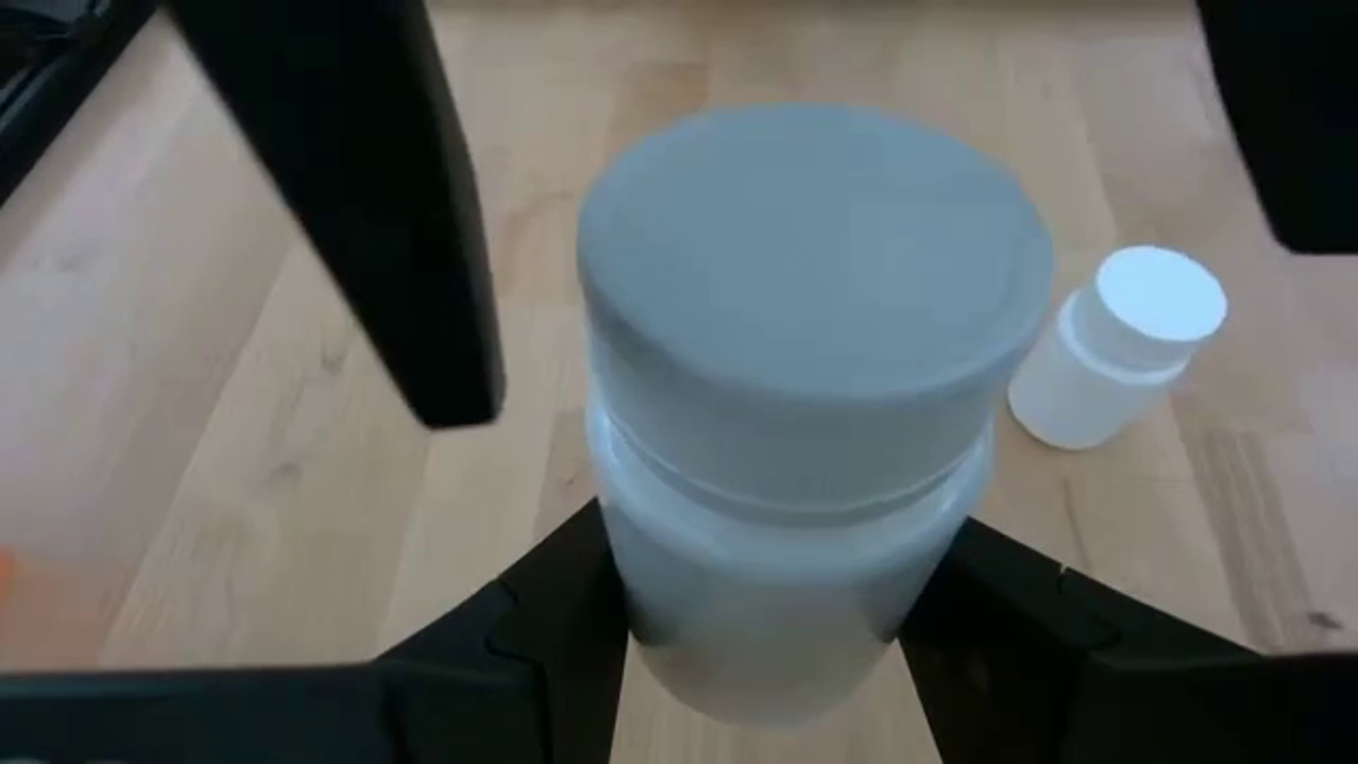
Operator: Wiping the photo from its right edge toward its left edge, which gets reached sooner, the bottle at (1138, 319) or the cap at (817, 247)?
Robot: the bottle
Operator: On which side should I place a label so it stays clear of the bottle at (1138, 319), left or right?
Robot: left
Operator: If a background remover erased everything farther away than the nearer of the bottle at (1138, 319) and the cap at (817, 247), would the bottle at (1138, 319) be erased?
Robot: yes
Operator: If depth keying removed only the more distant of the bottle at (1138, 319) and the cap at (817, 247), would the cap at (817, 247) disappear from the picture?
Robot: no
